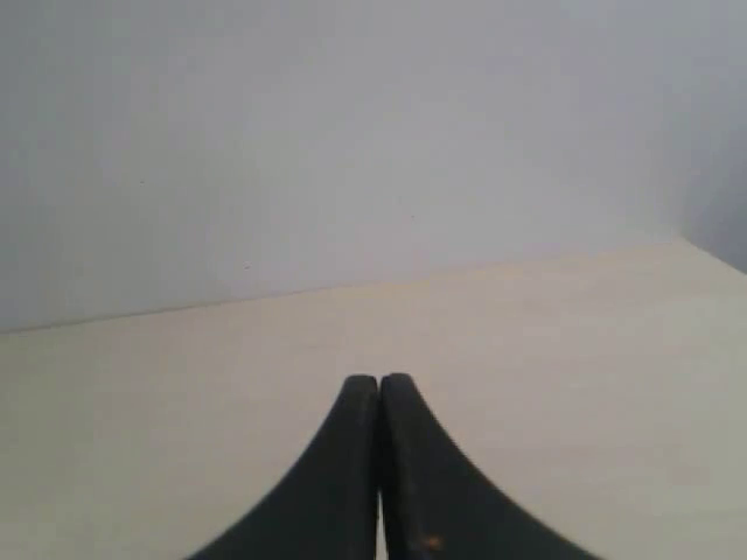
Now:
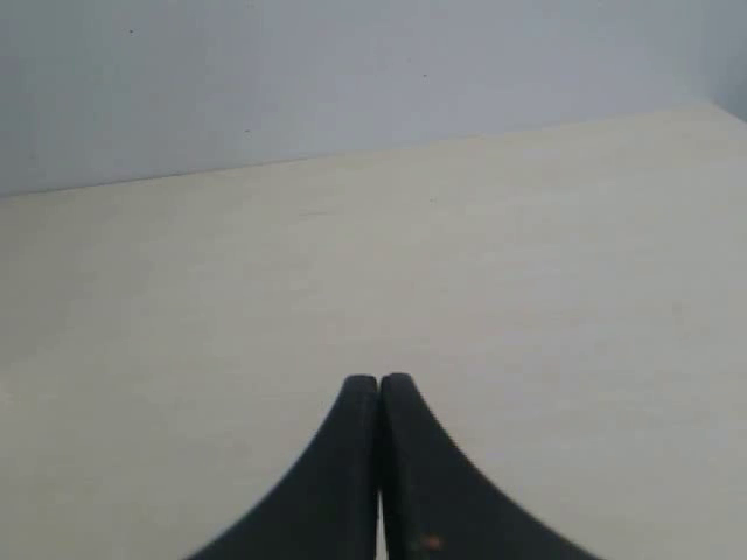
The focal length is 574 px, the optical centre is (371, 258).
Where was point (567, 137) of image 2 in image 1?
[552, 270]
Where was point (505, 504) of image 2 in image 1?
on the gripper
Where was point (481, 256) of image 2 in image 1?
[475, 391]
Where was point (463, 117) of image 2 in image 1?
[454, 251]
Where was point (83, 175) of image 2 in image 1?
[89, 308]
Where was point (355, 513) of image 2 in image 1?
on the gripper
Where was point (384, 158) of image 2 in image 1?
[379, 289]
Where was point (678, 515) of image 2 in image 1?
out of view
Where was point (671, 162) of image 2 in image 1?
[651, 296]
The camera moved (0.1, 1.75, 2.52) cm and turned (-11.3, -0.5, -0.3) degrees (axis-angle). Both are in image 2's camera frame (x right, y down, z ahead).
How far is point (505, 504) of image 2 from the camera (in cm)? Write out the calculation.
Match in image 1: it moves with the camera, so can't triangulate
Depth ≈ 7.2 cm
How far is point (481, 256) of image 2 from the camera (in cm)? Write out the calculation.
Match in image 1: (475, 391)
Lens distortion: small
With the camera's turn undone = (475, 391) rotated by (11.3, 0.5, 0.3) degrees = (477, 276)
Disparity in y = 276 - 256 = 20 px
Pixels from centre = 276 - 258 = 18 px
Depth = (focal length · move down - pixels from centre · move ahead) / disparity = (574 · 1.75 - 18 · 2.52) / 20 = (1004.5 - 45.36) / 20 = 959.14 / 20 = 48.0 cm
